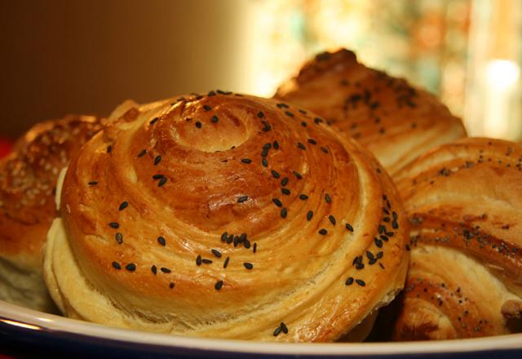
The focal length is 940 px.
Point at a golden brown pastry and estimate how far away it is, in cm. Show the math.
Location: (225, 223)
Edges: (56, 219), (406, 231)
Size in pixels = √((406 - 56)² + (231 - 219)²) = 350 px
True size ≈ 9.8 cm
Depth = focal length · true size / size in pixels = 940 · 9.8 / 350 = 26.3 cm
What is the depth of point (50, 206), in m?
0.333
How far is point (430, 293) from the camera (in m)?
0.287
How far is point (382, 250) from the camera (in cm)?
26.9
